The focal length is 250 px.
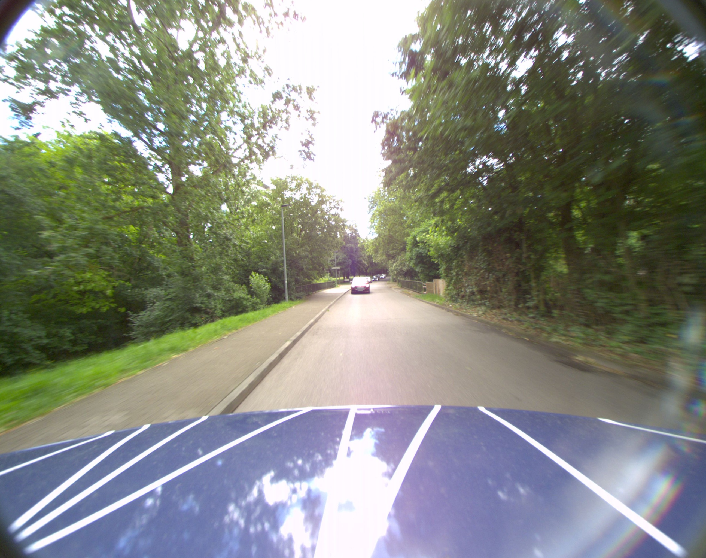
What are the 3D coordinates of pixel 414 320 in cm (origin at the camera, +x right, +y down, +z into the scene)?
(233, 149, 965)

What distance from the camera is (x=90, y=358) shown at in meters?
15.8

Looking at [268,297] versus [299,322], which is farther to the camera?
[268,297]

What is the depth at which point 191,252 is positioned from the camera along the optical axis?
1205 centimetres

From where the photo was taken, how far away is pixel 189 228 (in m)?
12.5

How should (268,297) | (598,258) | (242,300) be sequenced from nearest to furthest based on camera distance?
(598,258), (242,300), (268,297)

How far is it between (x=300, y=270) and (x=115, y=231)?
10588 millimetres

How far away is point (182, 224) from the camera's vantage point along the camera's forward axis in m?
13.5

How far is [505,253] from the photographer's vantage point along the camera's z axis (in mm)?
7560

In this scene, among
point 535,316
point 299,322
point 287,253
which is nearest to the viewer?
point 535,316

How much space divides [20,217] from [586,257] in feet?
82.2

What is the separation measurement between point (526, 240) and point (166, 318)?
15.1 meters

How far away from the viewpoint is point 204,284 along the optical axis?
12.7 m

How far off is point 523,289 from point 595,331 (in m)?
2.32

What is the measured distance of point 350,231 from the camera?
6493 centimetres

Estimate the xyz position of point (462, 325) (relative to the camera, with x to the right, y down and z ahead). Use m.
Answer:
(3.67, 1.48, 8.43)

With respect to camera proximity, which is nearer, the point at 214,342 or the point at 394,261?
the point at 214,342

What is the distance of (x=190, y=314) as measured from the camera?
11.4 metres

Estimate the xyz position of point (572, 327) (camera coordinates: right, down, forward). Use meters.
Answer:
(5.15, 1.07, 5.85)

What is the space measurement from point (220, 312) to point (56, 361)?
1012 cm

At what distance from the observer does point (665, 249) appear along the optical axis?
12.5ft

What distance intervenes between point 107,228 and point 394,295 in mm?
18077

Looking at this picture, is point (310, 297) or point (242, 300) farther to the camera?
point (310, 297)
